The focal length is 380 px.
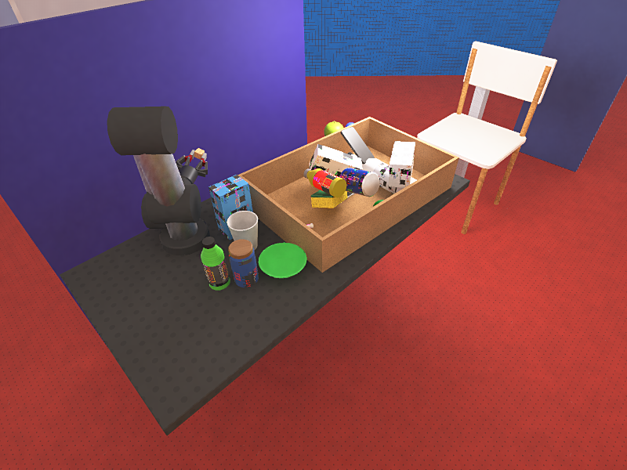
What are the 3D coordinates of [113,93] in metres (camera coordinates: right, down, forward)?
(-0.624, -0.441, 1.198)

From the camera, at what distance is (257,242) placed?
112.9cm

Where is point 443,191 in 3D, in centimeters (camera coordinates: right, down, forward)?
(44.7, -14.9, 131.9)

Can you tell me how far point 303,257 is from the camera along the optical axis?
1069 mm

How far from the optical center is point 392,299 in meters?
1.843

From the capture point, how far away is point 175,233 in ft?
3.588

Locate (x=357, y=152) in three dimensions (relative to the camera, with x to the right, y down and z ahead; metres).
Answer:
(0.154, -0.288, 1.342)

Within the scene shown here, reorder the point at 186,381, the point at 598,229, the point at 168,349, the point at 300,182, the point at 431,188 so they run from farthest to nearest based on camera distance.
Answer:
1. the point at 598,229
2. the point at 300,182
3. the point at 431,188
4. the point at 168,349
5. the point at 186,381

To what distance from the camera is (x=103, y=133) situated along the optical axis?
4.047ft

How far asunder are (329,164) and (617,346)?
148.1 cm

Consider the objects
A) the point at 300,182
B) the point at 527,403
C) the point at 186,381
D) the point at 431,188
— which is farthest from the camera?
the point at 527,403

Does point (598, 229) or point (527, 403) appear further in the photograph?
point (598, 229)

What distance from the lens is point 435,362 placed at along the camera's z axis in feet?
5.251

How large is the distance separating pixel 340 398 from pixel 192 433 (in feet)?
1.846

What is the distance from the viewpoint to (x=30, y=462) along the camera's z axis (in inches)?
52.96

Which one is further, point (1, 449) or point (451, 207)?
point (451, 207)

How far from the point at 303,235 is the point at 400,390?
2.812ft

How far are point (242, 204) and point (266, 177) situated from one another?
7.61 inches

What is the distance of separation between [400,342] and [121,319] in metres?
1.145

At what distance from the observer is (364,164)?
1.344 meters

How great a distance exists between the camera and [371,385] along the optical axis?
1.533 m

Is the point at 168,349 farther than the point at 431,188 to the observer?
No

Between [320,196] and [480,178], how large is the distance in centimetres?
112.4
